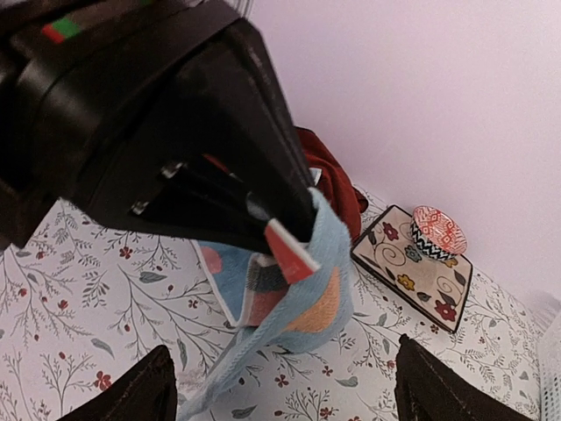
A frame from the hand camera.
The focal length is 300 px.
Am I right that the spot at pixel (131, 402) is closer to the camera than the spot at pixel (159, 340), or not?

Yes.

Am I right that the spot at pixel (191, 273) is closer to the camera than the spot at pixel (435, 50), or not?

Yes.

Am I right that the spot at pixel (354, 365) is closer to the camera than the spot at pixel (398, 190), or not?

Yes.

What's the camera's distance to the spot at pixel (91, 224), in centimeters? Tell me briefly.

The estimated depth of the spot at pixel (91, 224) from the camera is 34cm.

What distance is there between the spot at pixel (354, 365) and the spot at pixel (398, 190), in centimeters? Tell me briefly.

Between the spot at pixel (354, 365) and the spot at pixel (398, 190), the distance is 38cm.

